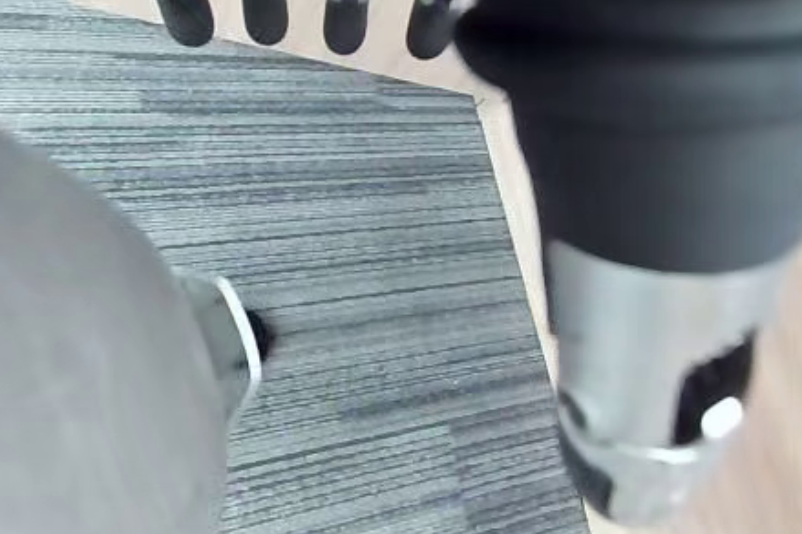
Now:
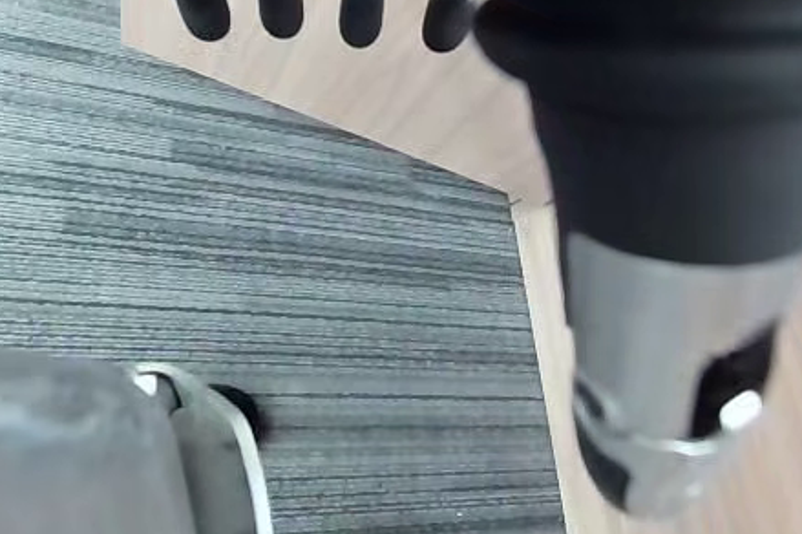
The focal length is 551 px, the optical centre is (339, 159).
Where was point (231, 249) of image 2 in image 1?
[214, 186]
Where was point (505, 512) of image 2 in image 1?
[495, 375]
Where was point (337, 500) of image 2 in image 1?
[343, 386]
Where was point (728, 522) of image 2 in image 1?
hidden
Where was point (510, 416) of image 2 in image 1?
[492, 294]
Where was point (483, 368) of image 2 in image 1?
[464, 257]
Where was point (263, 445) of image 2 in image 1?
[272, 350]
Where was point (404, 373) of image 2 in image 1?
[391, 272]
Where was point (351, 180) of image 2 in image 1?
[320, 104]
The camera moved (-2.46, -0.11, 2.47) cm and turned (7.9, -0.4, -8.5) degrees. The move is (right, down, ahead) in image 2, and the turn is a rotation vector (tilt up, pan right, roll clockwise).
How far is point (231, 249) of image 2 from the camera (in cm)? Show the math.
Same point in image 1: (214, 186)
Lens distortion: small
With the camera's turn undone = (214, 186) rotated by (-7.9, 0.4, 8.5) degrees = (208, 244)
Disparity in x = 208 − 231 = -23 px
Pixels from centre = 208 − 339 = -131 px
Depth = (focal length × move right − pixels from centre × move ahead) / disparity = (551 × (-2.46) − (-131) × 2.47) / (-23) = (-1355.46 − (-323.57)) / (-23) = -1031.89 / (-23) = 44.9 cm
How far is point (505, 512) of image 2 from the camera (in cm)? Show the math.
Same point in image 1: (495, 375)
Lens distortion: small
With the camera's turn undone = (495, 375) rotated by (-7.9, 0.4, 8.5) degrees = (468, 492)
Disparity in x = 468 − 505 = -37 px
Pixels from centre = 468 − 339 = 129 px
Depth = (focal length × move right − pixels from centre × move ahead) / disparity = (551 × (-2.46) − 129 × 2.47) / (-37) = (-1355.46 − 318.63) / (-37) = -1674.09 / (-37) = 45.2 cm
